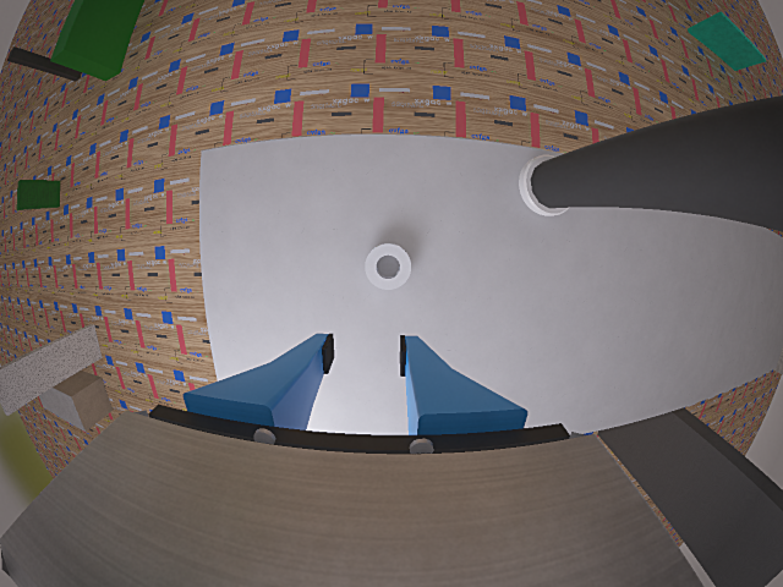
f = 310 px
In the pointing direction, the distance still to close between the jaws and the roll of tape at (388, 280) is 279 millimetres.
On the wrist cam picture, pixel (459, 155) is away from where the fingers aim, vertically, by 142 millimetres up.
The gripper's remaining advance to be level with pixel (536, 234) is 299 millimetres.
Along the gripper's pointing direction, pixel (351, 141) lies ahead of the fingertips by 305 millimetres.
